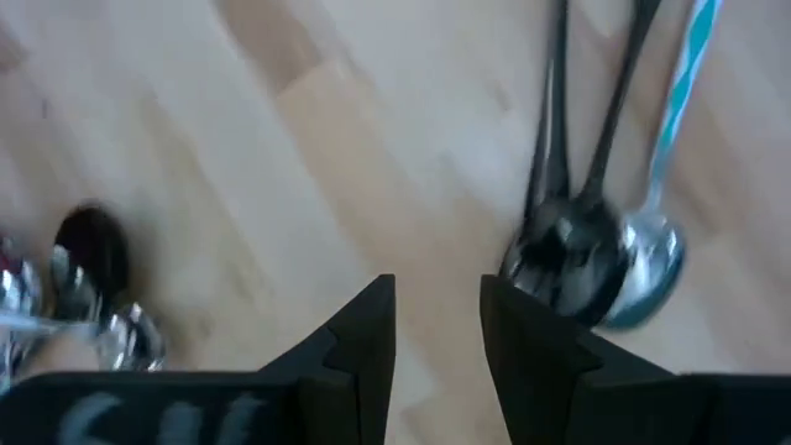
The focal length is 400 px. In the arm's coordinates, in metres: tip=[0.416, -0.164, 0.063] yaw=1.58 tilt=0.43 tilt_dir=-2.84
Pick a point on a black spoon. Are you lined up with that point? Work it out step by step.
Black spoon: at (566, 258)
Where the gripper would land: (444, 276)
Gap right in the image ~ 0.047 m
Gap up in the image ~ 0.008 m
Image right, in the arm's axes = (cos(yaw), sin(yaw)) = (cos(1.58), sin(1.58)) = (-0.009, 1.000)
Image up, in the arm's axes = (-sin(yaw), cos(yaw)) = (-1.000, -0.009)
Move = gap right * image right + gap up * image up = 0.047 * (-0.009, 1.000) + 0.008 * (-1.000, -0.009) = (-0.008, 0.047) m
Goal = tip + move = (0.416, -0.164) + (-0.008, 0.047) = (0.408, -0.117) m
Distance to move = sqrt((-0.008)**2 + 0.047**2) = 0.048 m
Lined up (within 0.02 m)? 0.048 >= 0.02, so no
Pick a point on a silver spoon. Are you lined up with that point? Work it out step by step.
Silver spoon: at (651, 235)
Where the gripper would land: (444, 276)
Gap right in the image ~ 0.082 m
Gap up in the image ~ 0.017 m
Image right, in the arm's axes = (cos(yaw), sin(yaw)) = (cos(1.58), sin(1.58)) = (-0.009, 1.000)
Image up, in the arm's axes = (-sin(yaw), cos(yaw)) = (-1.000, -0.009)
Move = gap right * image right + gap up * image up = 0.082 * (-0.009, 1.000) + 0.017 * (-1.000, -0.009) = (-0.018, 0.082) m
Goal = tip + move = (0.416, -0.164) + (-0.018, 0.082) = (0.398, -0.082) m
Distance to move = sqrt((-0.018)**2 + 0.082**2) = 0.084 m
Lined up (within 0.02 m)? 0.084 >= 0.02, so no
